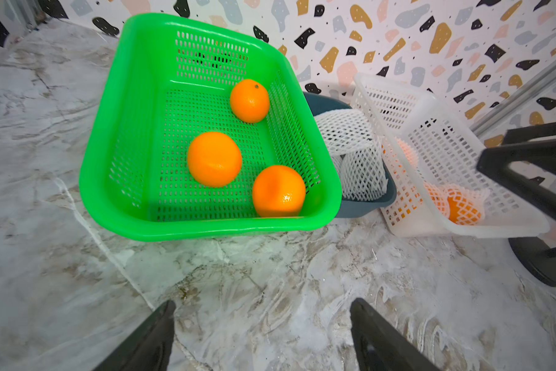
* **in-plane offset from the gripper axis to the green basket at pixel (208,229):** 0.048 metres left and 0.025 metres down.
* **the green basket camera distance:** 0.189 metres.
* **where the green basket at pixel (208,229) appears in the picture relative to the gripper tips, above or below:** Above.
